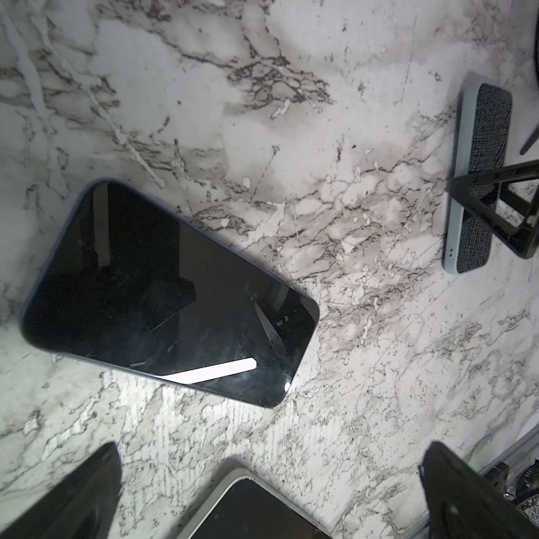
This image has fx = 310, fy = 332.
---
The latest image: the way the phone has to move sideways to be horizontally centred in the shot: right.
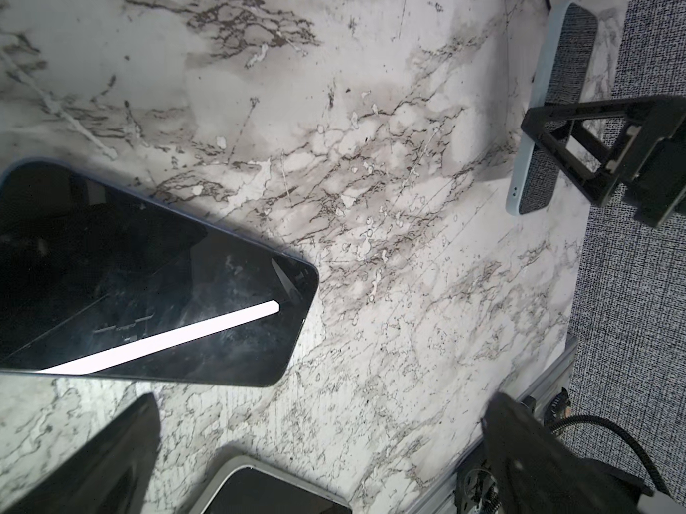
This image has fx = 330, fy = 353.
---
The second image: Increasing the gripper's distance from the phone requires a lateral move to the right.
